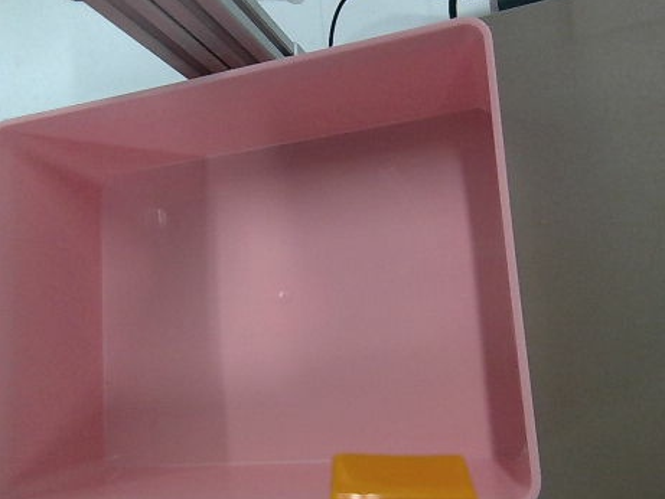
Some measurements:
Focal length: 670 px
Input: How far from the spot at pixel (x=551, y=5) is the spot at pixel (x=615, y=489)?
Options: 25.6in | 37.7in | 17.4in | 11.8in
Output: 11.8in
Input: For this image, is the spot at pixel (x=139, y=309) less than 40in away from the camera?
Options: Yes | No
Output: Yes
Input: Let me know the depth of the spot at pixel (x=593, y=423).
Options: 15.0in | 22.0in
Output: 15.0in
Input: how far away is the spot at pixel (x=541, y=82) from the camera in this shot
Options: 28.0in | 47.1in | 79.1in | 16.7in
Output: 16.7in
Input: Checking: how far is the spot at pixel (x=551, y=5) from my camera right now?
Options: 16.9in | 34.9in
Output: 16.9in
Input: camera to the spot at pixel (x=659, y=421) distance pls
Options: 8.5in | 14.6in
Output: 14.6in
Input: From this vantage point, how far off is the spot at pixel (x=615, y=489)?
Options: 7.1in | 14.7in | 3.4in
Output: 14.7in
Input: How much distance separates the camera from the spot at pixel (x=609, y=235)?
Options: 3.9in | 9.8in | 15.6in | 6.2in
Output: 15.6in
